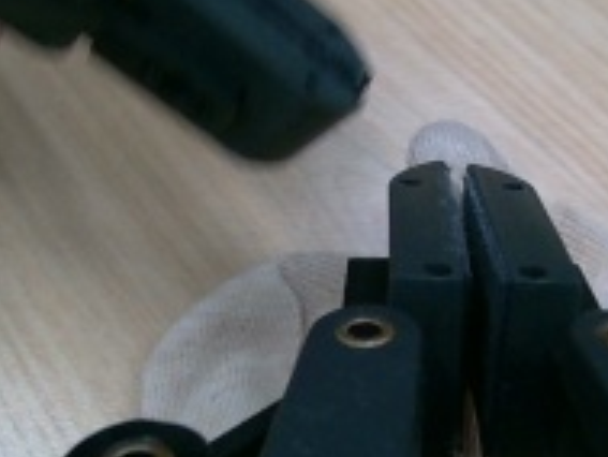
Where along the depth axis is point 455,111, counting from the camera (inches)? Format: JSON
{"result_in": 7.0}
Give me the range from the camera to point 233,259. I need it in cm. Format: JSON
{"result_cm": 15.6}
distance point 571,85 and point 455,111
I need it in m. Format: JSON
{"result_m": 0.035}
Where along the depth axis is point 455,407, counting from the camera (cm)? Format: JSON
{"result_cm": 7.6}
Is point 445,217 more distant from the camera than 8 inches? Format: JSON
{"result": false}
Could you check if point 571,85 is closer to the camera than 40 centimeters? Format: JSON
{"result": true}
